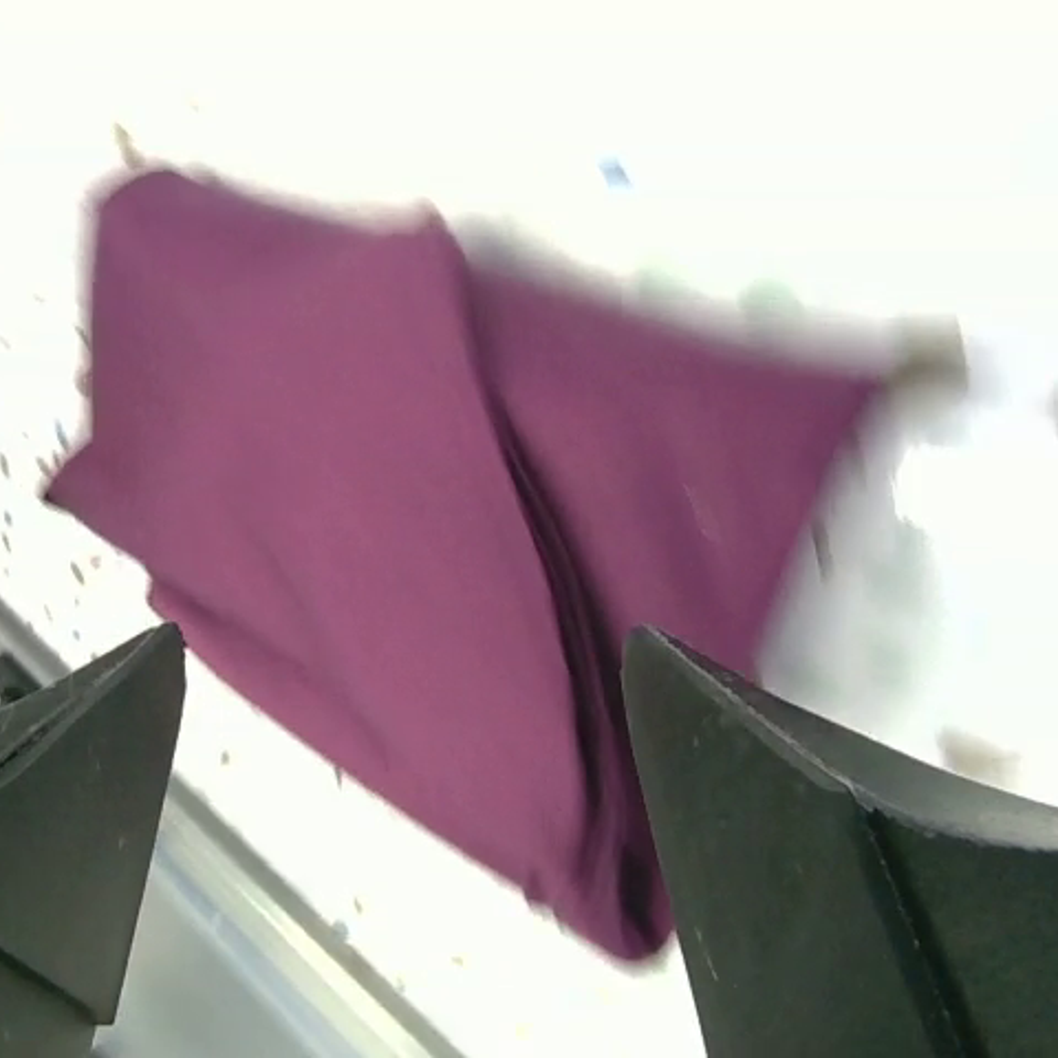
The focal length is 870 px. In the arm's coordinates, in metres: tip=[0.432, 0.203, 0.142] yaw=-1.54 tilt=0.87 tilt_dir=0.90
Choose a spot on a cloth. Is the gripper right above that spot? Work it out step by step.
Cloth: pixel (404, 479)
Spot straight below the gripper: (649, 521)
Error right in the picture ~ -0.067 m
Error up in the picture ~ 0.000 m
Picture right, in the arm's axes = (cos(yaw), sin(yaw)) = (cos(-1.54), sin(-1.54)) = (0.031, -1.000)
Picture up, in the arm's axes = (-sin(yaw), cos(yaw)) = (1.000, 0.031)
Move = error right * picture right + error up * picture up = -0.067 * (0.031, -1.000) + 0.000 * (1.000, 0.031) = (-0.002, 0.067) m
New position = tip + move = (0.432, 0.203) + (-0.002, 0.067) = (0.430, 0.270) m
Distance to move = sqrt((-0.002)**2 + 0.067**2) = 0.067 m
Lined up (within 0.02 m)? 0.067 >= 0.02, so no
